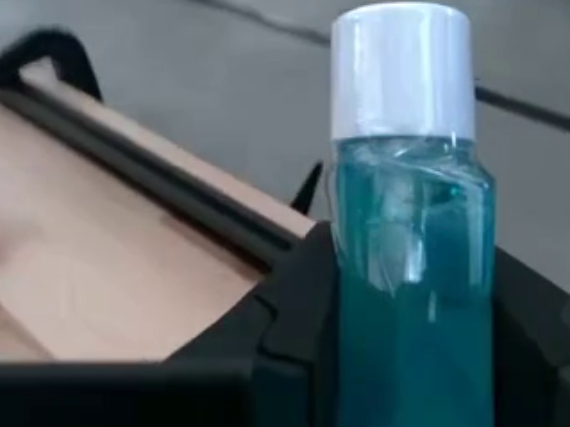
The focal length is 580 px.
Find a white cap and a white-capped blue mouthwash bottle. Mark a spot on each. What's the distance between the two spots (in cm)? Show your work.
White cap: at (399, 40), depth ≈ 9.8 cm
White-capped blue mouthwash bottle: at (415, 204), depth ≈ 8.4 cm
Difference across the image ≈ 2.6 cm
Depth difference = 9.8 − 8.4 = 1.4 cm
Distance = √(difference across the image² + depth difference²) = √(2.6² + 1.4²) = 3.0 cm
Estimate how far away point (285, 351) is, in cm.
6.1
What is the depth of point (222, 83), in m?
2.008
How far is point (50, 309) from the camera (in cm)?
29.4
